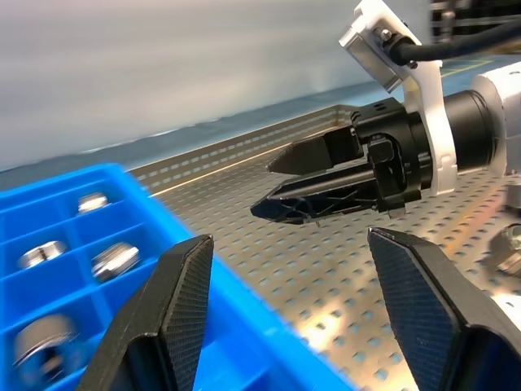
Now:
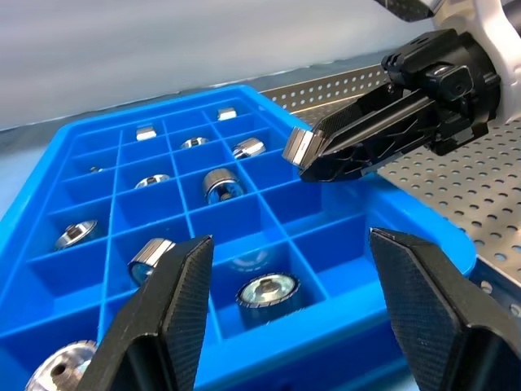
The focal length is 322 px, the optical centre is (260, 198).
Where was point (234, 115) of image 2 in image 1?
[101, 204]
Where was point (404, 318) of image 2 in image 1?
on the gripper
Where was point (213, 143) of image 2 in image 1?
[65, 260]
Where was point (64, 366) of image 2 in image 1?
out of view
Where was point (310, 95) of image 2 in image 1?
[195, 160]
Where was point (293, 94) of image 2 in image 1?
[176, 160]
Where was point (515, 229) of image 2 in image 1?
hidden
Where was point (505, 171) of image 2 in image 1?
hidden
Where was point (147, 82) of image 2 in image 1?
out of view
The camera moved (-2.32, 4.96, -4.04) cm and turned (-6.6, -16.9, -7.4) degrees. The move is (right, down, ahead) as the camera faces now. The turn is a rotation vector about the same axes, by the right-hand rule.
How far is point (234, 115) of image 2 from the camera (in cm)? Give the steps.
Same point in image 1: (101, 204)
Lens distortion: small
Corrected for the turn = (101, 204) rotated by (6.6, 16.9, 7.4) degrees = (209, 155)
Shift in y = 155 − 115 = 40 px
Pixels from centre = 155 − 198 = -43 px
Depth = (focal length × move down − pixels from centre × move ahead) / shift = (322 × 4.96 − (-43) × (-4.04)) / 40 = (1597.12 − 173.72) / 40 = 1423.4 / 40 = 35.6 cm
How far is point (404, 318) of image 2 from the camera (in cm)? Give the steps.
Same point in image 1: it moves with the camera, so can't triangulate
Estimated depth ≈ 8.2 cm
